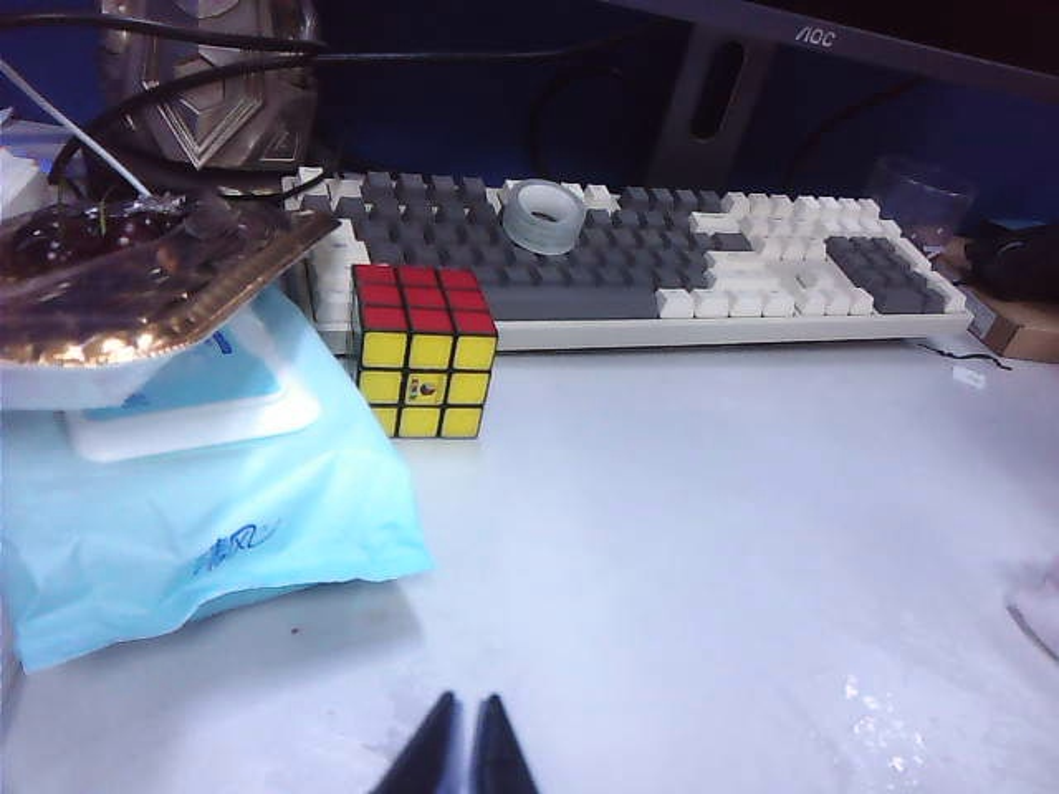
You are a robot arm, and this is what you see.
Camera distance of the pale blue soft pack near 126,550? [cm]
That's 21.2 cm.
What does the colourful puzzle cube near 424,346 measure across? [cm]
Something like 5.5 cm.
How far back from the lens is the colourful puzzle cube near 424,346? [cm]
30.0 cm or so.
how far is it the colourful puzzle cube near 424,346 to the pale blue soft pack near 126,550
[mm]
Just about 129 mm.
